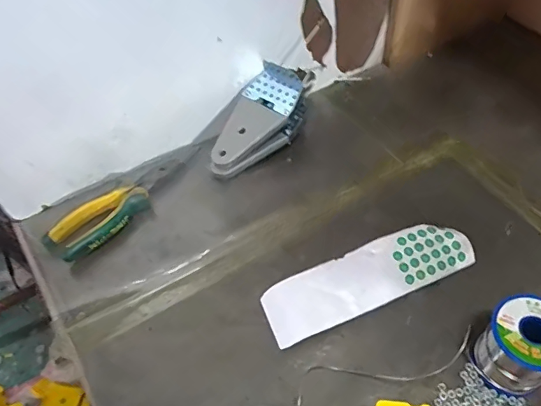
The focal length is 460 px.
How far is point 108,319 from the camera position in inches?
17.11

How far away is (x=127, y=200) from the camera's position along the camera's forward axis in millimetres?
519

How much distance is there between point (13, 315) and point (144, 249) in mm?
1039

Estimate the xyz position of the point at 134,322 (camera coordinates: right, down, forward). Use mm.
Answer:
(-126, 113, 430)

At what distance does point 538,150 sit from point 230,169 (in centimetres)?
38.3

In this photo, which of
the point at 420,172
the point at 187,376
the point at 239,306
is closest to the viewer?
the point at 187,376

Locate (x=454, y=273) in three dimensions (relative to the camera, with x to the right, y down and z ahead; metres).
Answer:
(0.187, 0.072, 0.444)

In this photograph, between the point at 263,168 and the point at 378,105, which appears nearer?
the point at 263,168

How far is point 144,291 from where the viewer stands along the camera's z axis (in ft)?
1.496

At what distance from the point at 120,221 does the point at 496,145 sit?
0.460 metres

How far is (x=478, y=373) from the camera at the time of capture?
0.377 m

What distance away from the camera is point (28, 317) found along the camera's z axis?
4.370ft

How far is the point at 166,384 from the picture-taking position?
0.392 meters

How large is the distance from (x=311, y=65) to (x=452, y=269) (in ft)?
1.098

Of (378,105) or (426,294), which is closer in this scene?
(426,294)

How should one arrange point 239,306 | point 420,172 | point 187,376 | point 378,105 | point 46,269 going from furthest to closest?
point 378,105, point 420,172, point 46,269, point 239,306, point 187,376

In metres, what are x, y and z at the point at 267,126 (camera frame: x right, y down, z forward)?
(-0.002, -0.089, 0.555)

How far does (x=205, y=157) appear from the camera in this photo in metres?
0.579

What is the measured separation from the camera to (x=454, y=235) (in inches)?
18.13

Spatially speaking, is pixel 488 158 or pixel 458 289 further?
pixel 488 158

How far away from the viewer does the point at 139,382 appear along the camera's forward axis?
0.395 meters

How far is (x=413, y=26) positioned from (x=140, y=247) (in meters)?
0.481

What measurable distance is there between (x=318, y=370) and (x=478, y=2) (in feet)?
2.122
